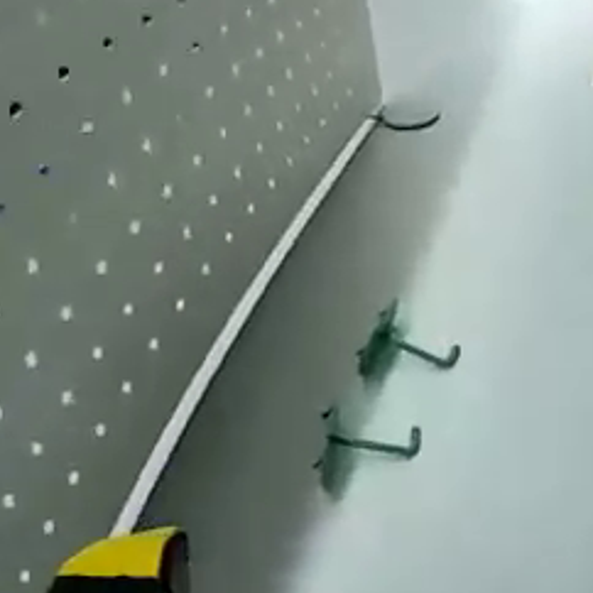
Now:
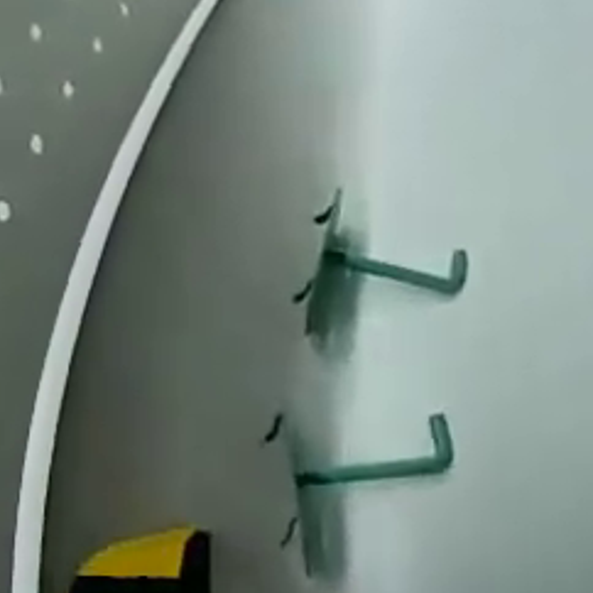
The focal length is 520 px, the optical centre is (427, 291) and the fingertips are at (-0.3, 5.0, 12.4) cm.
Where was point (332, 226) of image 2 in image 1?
[389, 319]
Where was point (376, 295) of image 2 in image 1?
[403, 362]
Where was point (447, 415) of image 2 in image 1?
[421, 428]
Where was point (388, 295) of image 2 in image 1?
[410, 363]
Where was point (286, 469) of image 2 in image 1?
[327, 435]
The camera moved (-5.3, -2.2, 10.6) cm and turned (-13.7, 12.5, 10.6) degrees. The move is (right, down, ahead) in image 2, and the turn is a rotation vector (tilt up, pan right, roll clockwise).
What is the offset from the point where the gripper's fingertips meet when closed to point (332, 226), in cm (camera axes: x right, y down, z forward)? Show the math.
Match in image 1: (389, 319)
Lens distortion: small
Without the rotation = (389, 319) rotated by (13.7, -12.5, -10.6) degrees = (264, 210)
Shift in x = 264 − 332 = -68 px
Pixels from centre = 264 − 427 = -163 px
Depth = (focal length × move right − pixels from centre × move ahead) ÷ shift = (520 × (-5.3) − (-163) × 10.6) ÷ (-68) = (-2756 − (-1727.8)) ÷ (-68) = -1028.2 ÷ (-68) = 15.1 cm
Right of the camera = (x − centre x) × depth ÷ focal length = (332 − 427) × 15.1 ÷ 520 = -2.8 cm
Down from the camera = (y − centre y) × depth ÷ focal length = (226 − 291) × 15.1 ÷ 520 = -1.9 cm
From the fingertips = (right, down, depth) − fingertips = (-2.8, -1.9, 15.1) − (-0.3, 5.0, 12.4) = (-2.5, -6.9, 2.7) cm
Is that point where the fingertips would close? no
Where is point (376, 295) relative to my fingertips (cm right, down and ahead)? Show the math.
Match in image 1: (403, 362)
Lens distortion: small
Without the rotation = (403, 362) rotated by (13.7, -12.5, -10.6) degrees = (289, 252)
Shift in x = 289 − 376 = -87 px
Pixels from centre = 289 − 427 = -138 px
Depth = (focal length × move right − pixels from centre × move ahead) ÷ shift = (520 × (-5.3) − (-138) × 10.6) ÷ (-87) = (-2756 − (-1462.8)) ÷ (-87) = -1293.2 ÷ (-87) = 14.9 cm
Right of the camera = (x − centre x) × depth ÷ focal length = (376 − 427) × 14.9 ÷ 520 = -1.5 cm
Down from the camera = (y − centre y) × depth ÷ focal length = (295 − 291) × 14.9 ÷ 520 = 0.1 cm
From the fingertips = (right, down, depth) − fingertips = (-1.5, 0.1, 14.9) − (-0.3, 5.0, 12.4) = (-1.2, -4.9, 2.5) cm
Is that point where the fingertips would close? no
